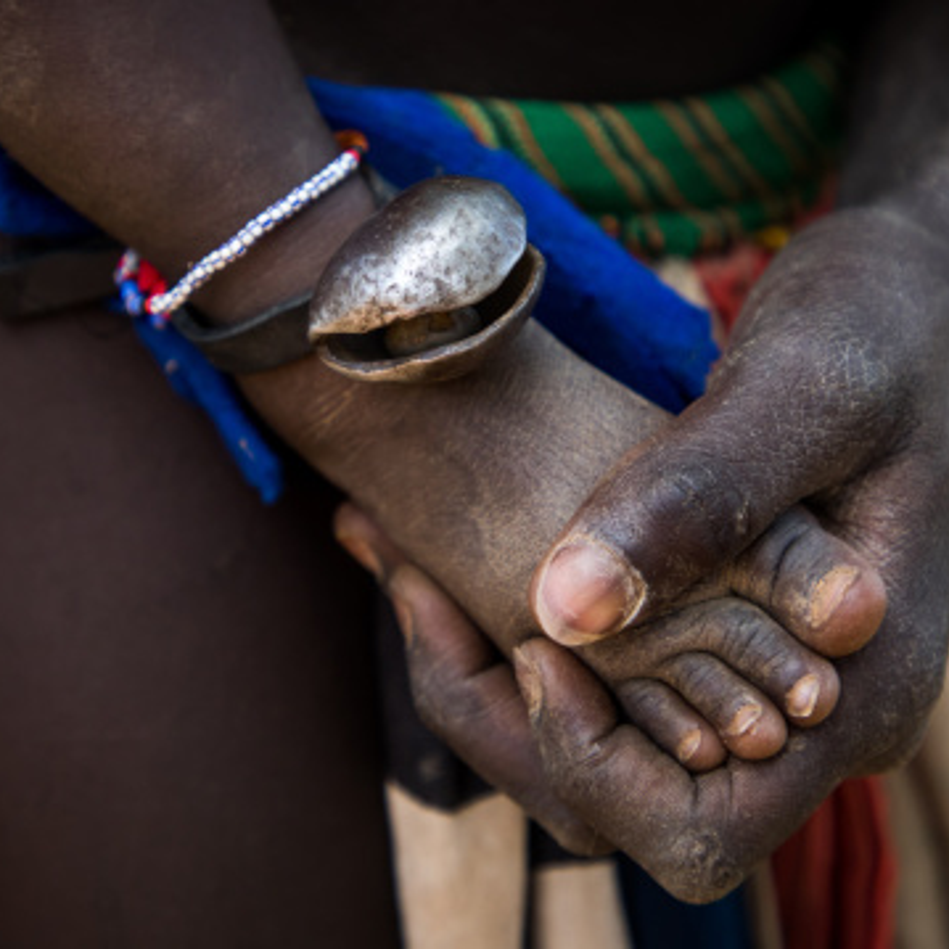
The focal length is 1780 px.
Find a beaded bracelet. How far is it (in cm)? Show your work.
Location: (255, 231)
Endpoints: (149, 313), (366, 146)
Span in the image = sqrt((366 - 149)**2 + (313 - 146)**2) = 274 px
Physical span ~ 5.1 cm
Distance = focal length * physical span / span in the image = 1780 * 5.1 / 274 = 33.1 cm
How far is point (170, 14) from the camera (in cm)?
32.4
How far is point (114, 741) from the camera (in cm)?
36.6
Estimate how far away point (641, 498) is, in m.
0.302
